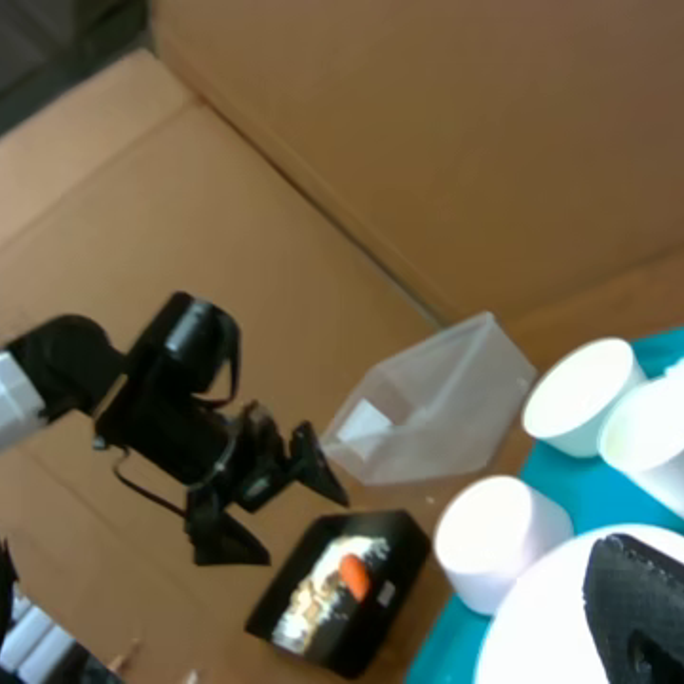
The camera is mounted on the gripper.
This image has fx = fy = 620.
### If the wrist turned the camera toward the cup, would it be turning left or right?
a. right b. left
a.

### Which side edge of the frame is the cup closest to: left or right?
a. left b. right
b.

